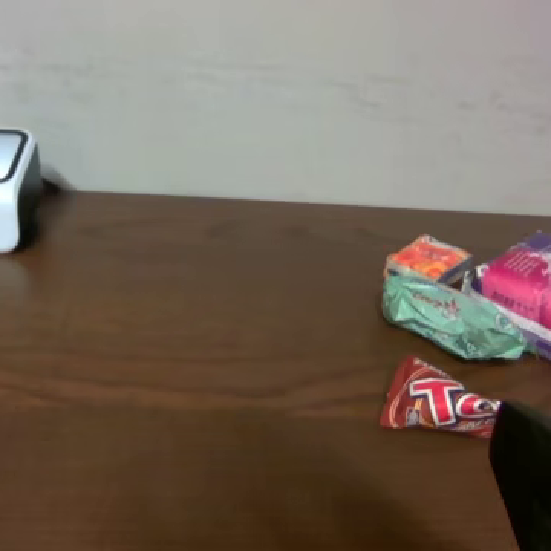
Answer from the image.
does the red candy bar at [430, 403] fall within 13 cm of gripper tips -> No.
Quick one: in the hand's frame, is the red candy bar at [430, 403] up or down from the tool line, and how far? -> The gripper should go 13.0 cm down.
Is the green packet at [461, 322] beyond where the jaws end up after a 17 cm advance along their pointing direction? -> Yes.
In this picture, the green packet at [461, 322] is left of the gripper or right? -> Right, no doubt.
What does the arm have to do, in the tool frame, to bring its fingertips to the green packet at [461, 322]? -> It's 17.5 cm right, 12.1 cm down and 26.0 cm forward.
